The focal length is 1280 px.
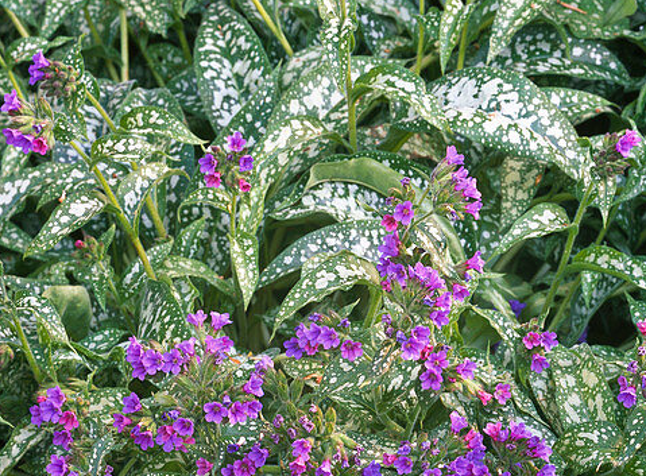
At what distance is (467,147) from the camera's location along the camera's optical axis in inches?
100

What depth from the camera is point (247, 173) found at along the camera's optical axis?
2.15 metres

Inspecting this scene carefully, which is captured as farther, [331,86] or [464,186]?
[331,86]

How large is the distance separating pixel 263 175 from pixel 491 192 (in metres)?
0.55

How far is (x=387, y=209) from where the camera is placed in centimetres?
224

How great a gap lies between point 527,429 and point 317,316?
39 centimetres

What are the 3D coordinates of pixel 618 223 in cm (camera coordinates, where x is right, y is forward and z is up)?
(61, 262, 3)

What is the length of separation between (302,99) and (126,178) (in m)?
0.41

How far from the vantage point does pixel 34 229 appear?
288cm

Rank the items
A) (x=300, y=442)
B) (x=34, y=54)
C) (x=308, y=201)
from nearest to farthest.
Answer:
1. (x=300, y=442)
2. (x=308, y=201)
3. (x=34, y=54)

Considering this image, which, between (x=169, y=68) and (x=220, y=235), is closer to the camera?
(x=220, y=235)

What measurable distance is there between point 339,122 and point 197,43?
45cm

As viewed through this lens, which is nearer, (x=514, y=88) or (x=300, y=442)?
(x=300, y=442)

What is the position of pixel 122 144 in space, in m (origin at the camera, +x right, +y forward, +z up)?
(-0.32, 2.09, 0.15)

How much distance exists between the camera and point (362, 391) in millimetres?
2014

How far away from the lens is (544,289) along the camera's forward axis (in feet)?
8.29

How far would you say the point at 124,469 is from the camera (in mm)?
2032

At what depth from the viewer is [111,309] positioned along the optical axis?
2507 millimetres

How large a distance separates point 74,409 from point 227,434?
0.24 m

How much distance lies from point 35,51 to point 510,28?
38.5 inches

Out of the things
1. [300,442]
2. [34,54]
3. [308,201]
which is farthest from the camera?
[34,54]

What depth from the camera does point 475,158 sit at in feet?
8.34

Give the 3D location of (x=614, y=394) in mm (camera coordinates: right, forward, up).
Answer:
(514, 2231, -276)
